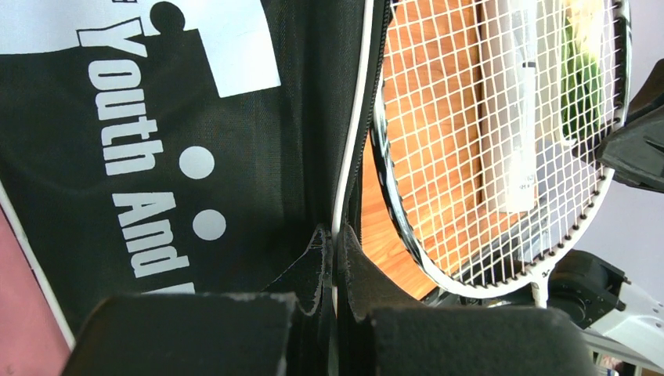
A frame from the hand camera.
- closer one (the surface at [177, 200], the surface at [120, 322]): The surface at [120, 322]
- measured distance the surface at [534, 358] to the surface at [165, 185]: 152mm
- true distance the surface at [177, 200] to the surface at [532, 318]: 149mm
- deeper object, the surface at [118, 55] vs the surface at [534, 358]: The surface at [118, 55]
- distant one of the surface at [165, 185], the surface at [370, 242]: The surface at [370, 242]
- camera range to the surface at [532, 318]: 33mm
